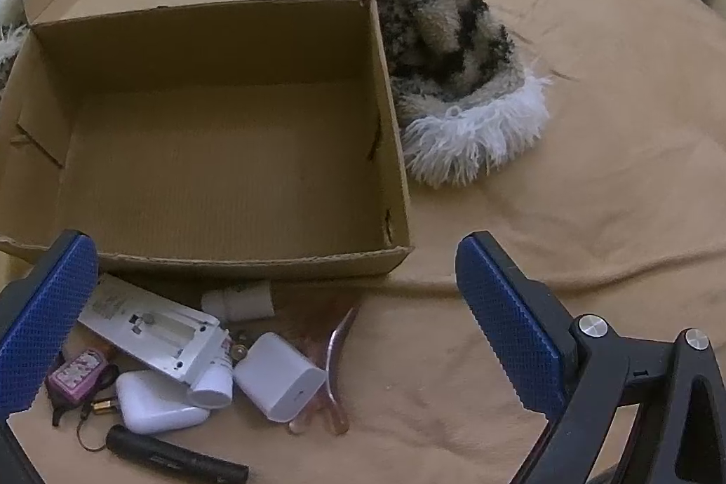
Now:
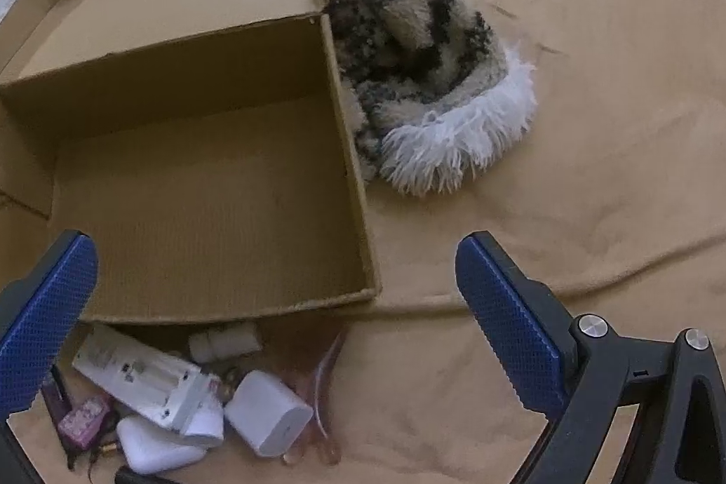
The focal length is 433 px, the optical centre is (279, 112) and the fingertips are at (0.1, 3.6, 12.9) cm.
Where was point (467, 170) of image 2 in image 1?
[482, 165]
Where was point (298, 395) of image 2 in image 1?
[310, 360]
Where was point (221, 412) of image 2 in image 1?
[231, 372]
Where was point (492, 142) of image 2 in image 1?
[506, 143]
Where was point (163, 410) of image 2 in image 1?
[176, 362]
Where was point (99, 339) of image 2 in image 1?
[108, 288]
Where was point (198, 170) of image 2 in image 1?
[226, 135]
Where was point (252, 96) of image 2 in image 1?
[287, 72]
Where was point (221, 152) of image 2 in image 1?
[250, 121]
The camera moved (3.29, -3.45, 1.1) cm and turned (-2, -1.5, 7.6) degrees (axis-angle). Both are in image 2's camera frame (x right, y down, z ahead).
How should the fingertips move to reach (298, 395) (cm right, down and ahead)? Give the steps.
In image 1: (310, 360)
Lens distortion: too large to triangulate
Depth: about 23.1 cm
Right of the camera: about 1.2 cm
Down from the camera: about 17.9 cm
From the fingertips = (right, down, depth) - fingertips = (1.2, 17.9, 23.1) - (0.1, 3.6, 12.9) = (1.1, 14.3, 10.2) cm
Between the fingers? no
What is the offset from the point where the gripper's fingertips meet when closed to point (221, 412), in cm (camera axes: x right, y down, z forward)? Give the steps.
In image 1: (231, 372)
Lens distortion: too large to triangulate
Depth: about 21.6 cm
Right of the camera: about -3.6 cm
Down from the camera: about 18.3 cm
From the fingertips = (right, down, depth) - fingertips = (-3.6, 18.3, 21.6) - (0.1, 3.6, 12.9) = (-3.7, 14.7, 8.7) cm
Between the fingers? no
